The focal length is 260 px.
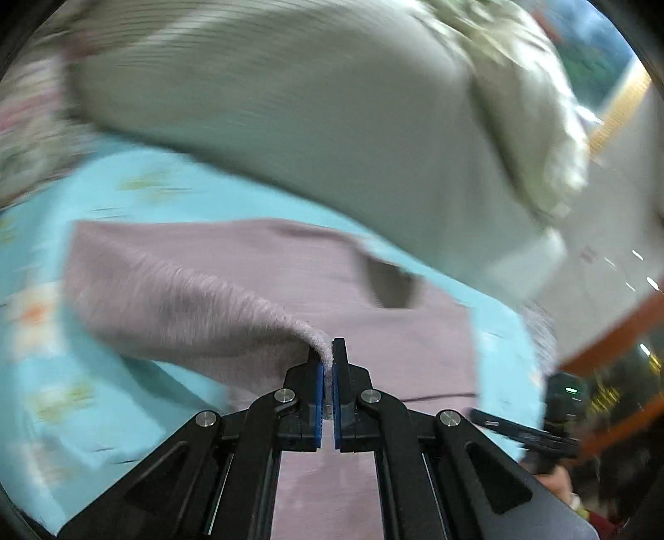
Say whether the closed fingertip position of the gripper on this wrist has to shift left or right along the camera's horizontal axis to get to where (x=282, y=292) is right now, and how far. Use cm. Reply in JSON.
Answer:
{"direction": "left", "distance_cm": 5.2}

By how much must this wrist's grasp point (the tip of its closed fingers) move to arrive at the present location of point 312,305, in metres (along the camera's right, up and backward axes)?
(-0.018, 0.003, -0.176)

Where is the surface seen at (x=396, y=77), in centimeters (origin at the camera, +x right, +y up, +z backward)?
(9.1, 26.5, -25.0)

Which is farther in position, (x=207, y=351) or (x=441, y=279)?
(x=441, y=279)

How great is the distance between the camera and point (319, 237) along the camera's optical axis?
0.356 m

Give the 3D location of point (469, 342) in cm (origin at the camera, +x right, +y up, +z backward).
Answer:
(30.4, -13.6, -47.8)

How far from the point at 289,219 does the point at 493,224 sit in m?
0.427

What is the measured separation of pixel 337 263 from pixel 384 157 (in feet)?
0.586

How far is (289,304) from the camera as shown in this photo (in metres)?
0.290

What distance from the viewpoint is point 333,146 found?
34.5cm

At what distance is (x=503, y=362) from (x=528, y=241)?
322 millimetres

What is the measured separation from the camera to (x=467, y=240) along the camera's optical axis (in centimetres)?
49.1

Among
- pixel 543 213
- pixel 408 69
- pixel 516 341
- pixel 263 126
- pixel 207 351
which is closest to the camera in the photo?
pixel 207 351

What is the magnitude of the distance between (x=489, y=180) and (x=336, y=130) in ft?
0.956

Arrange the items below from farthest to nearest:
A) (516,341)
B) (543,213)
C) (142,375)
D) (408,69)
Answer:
(516,341) > (543,213) > (408,69) > (142,375)

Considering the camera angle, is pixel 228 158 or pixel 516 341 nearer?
pixel 228 158

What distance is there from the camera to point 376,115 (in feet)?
0.984

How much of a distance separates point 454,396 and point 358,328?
0.231m

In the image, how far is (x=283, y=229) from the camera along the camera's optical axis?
1.066 ft

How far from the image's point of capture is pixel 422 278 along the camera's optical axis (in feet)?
1.572

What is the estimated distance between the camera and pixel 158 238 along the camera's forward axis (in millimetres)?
240

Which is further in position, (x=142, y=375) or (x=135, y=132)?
(x=135, y=132)

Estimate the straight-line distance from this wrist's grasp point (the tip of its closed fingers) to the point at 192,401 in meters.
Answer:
0.161

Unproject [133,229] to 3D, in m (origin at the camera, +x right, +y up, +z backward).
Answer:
(-0.220, 0.057, -0.225)

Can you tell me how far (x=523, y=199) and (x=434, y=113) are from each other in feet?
1.020

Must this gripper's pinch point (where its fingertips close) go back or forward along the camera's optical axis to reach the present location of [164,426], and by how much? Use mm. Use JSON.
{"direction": "forward", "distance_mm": 35}

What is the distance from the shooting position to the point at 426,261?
531 mm
